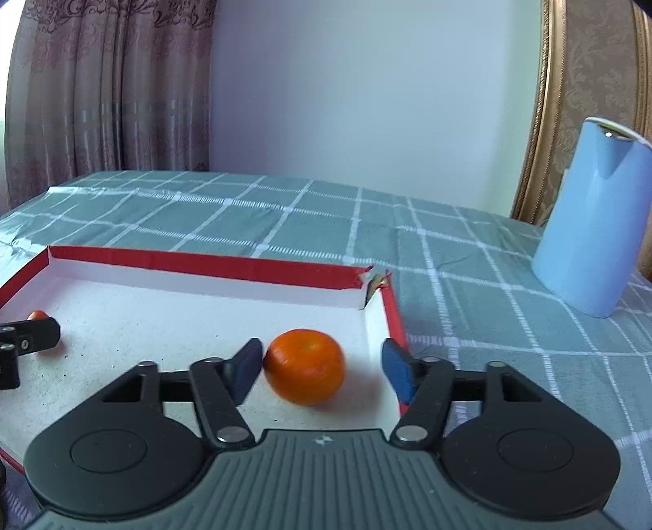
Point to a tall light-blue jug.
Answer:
(591, 228)

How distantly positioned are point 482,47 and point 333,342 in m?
0.996

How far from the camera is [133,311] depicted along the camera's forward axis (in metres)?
0.202

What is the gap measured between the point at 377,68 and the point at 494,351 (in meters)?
0.949

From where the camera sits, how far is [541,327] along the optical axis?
0.235 m

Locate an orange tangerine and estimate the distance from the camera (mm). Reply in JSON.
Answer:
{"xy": [305, 366], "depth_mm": 148}

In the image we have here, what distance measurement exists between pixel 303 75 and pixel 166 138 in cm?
58.7

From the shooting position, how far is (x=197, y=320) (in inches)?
8.09

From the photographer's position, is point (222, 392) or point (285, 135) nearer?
point (222, 392)

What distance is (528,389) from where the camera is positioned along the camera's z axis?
6.8 centimetres

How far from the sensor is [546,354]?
0.668 feet

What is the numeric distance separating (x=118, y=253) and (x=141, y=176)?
0.403 m

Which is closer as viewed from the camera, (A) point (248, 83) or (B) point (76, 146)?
(B) point (76, 146)

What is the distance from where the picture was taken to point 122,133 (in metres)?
0.802

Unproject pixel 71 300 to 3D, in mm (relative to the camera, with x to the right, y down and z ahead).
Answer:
(-220, 25, 198)

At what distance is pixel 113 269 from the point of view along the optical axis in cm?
22.4

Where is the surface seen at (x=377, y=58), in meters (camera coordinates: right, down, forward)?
(0.177, -0.693, 0.804)

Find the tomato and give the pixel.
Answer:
[38, 315]

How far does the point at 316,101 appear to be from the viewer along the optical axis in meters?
0.952
